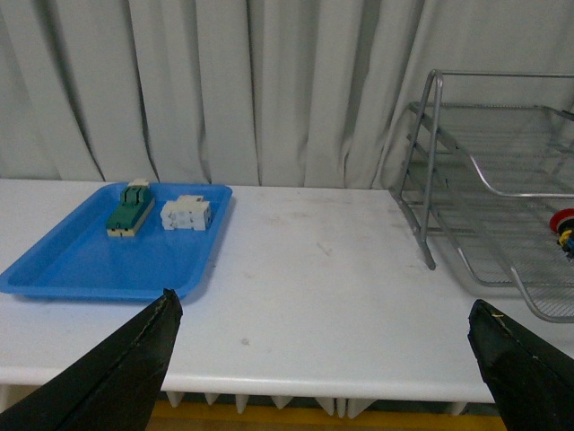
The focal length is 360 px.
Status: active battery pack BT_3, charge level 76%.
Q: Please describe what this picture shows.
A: A white table in front of a pale curtain holds a blue tray containing a green object and a white object, with a metal wire rack on the right and two dark gripper fingers in the foreground.
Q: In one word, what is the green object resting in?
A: Tray
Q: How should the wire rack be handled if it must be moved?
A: Grip its frame firmly and keep it level so that nothing falls out.
Q: Is the green-and-cream block near x=130, y=208 less than 120 centimeters from the camera?
A: Yes.
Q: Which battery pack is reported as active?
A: The active battery pack is BT_3.
Q: I want the one farther from the camera, pixel x=226, y=238 or pixel x=253, y=320. Use a full sentence.
A: Of pixel x=226, y=238 and pixel x=253, y=320, the more distant from the viewpoint is pixel x=226, y=238.
